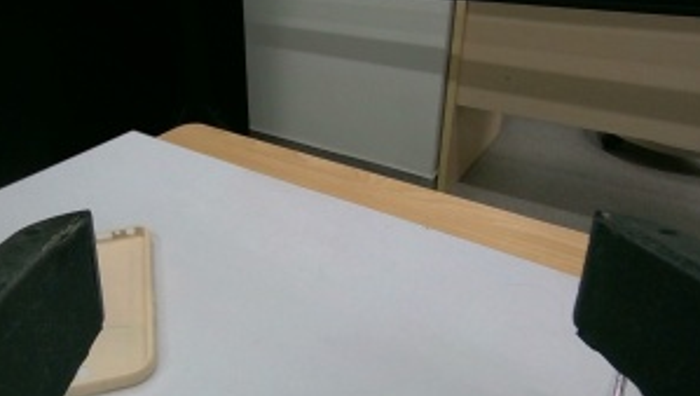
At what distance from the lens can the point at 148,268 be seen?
1.280ft

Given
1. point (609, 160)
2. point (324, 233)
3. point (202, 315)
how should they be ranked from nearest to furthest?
point (202, 315), point (324, 233), point (609, 160)

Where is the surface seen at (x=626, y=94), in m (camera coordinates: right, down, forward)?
(0.665, -0.250, 1.313)

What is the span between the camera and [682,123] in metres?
1.282

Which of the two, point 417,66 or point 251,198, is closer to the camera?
point 251,198

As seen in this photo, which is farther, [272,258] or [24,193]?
[24,193]

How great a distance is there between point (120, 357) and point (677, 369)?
32.0cm

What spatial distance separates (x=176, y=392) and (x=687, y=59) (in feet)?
4.332

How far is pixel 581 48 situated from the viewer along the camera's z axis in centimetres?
131.0

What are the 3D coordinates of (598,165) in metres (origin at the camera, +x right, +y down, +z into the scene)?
(0.877, -0.117, 1.921)

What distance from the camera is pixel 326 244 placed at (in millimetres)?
431

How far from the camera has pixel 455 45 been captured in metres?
1.452

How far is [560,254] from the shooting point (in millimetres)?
457

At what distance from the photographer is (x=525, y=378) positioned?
319 mm

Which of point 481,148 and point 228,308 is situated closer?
point 228,308

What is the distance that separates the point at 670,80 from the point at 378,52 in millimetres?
741

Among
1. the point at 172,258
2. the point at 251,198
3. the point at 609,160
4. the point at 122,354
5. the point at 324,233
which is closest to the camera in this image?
the point at 122,354

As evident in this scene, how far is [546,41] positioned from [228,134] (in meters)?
0.985

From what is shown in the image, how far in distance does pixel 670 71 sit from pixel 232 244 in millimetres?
1205

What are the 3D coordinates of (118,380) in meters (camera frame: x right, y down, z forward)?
(-0.141, 0.111, 0.294)

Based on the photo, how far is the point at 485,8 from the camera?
4.516 ft

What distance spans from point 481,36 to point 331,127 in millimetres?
586

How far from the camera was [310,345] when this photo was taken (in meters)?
0.334
